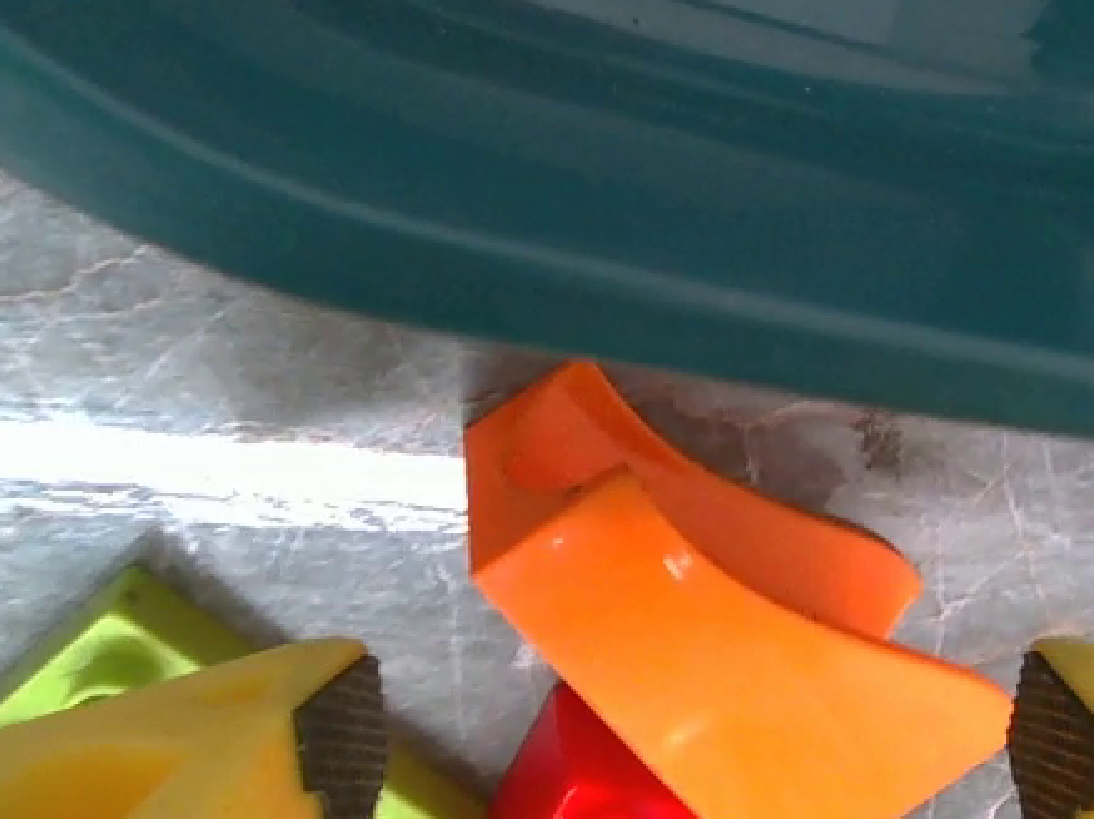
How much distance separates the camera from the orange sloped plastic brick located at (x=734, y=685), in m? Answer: 0.107
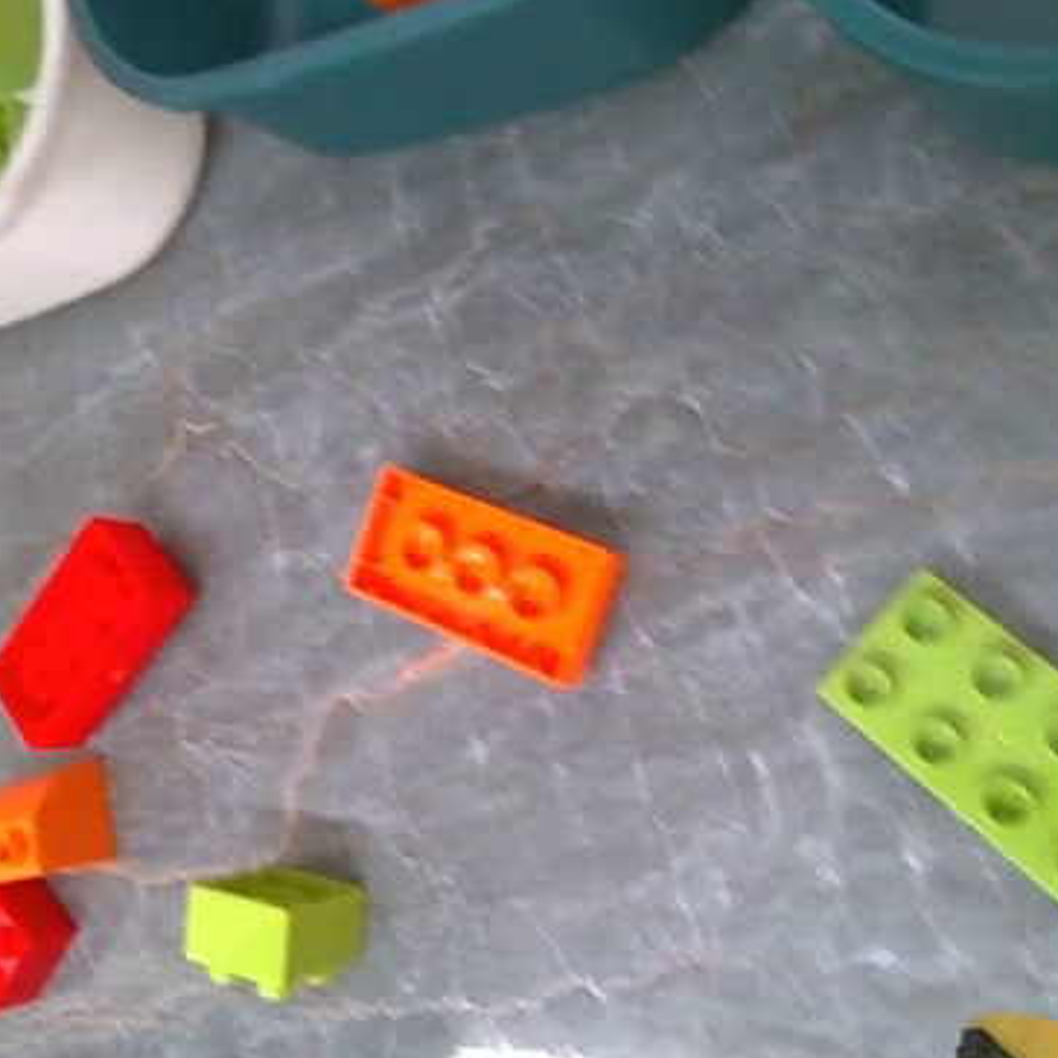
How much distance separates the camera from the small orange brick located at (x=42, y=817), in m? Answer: 0.319
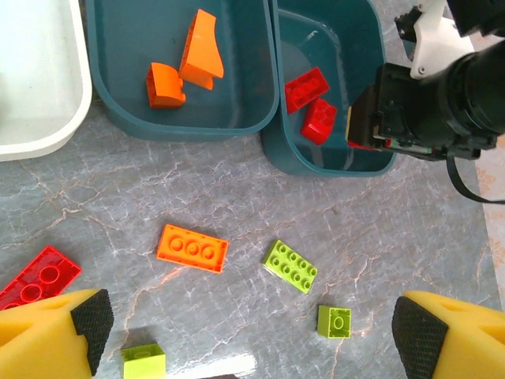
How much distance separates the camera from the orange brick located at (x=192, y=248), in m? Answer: 0.297
